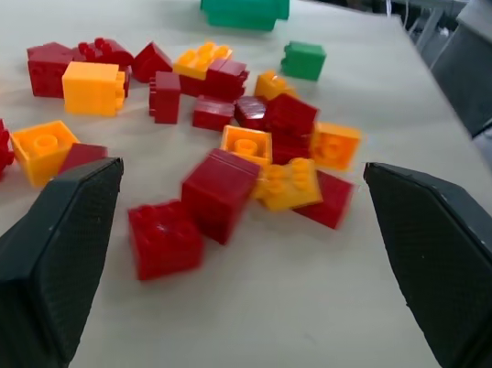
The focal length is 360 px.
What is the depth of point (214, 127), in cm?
28.7
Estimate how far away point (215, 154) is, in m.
0.206
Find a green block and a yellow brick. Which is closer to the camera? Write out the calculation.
Green block: pixel (303, 60), depth ≈ 39.1 cm
Yellow brick: pixel (92, 84), depth ≈ 26.3 cm
Depths: 26.3 < 39.1
Closer to the camera: yellow brick
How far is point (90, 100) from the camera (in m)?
0.270
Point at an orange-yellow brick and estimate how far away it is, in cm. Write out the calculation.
Pixel: (333, 143)
Endpoints: (312, 142), (356, 151)
Apparent size = sqrt((356 - 312)^2 + (151 - 142)^2) = 45 px
Actual size ≈ 3.2 cm
Distance from the camera = focal length * actual size / apparent size = 360 * 3.2 / 45 = 25.6 cm
